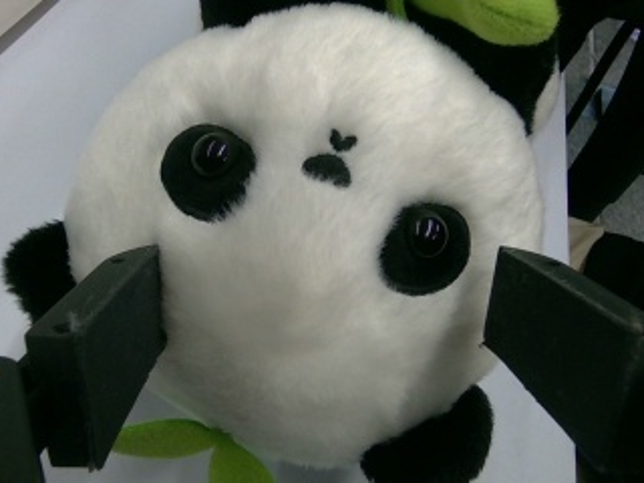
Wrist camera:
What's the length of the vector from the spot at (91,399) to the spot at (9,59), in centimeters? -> 24.3 cm
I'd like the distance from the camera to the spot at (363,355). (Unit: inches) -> 3.9 in
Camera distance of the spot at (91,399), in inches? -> 2.4 in
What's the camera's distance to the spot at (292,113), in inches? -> 3.5 in
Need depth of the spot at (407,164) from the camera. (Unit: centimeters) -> 9.1 cm
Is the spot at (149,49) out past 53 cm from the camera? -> nope
